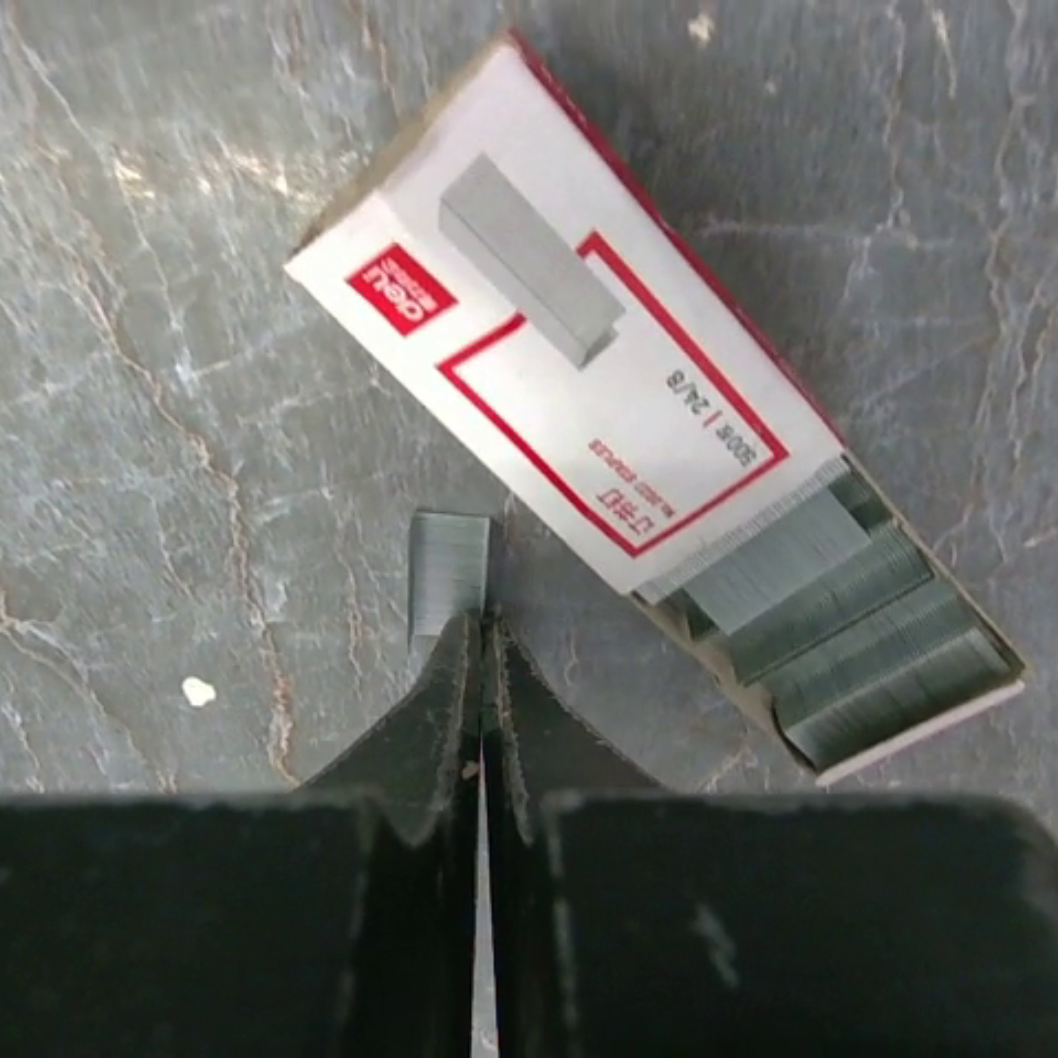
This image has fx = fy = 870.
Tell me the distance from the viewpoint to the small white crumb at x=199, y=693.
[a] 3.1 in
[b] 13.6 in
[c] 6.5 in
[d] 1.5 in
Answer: [c]
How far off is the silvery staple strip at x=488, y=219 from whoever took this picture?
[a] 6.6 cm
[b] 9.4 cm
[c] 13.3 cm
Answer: [b]
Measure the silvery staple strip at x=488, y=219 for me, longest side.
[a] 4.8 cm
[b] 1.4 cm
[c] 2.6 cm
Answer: [c]
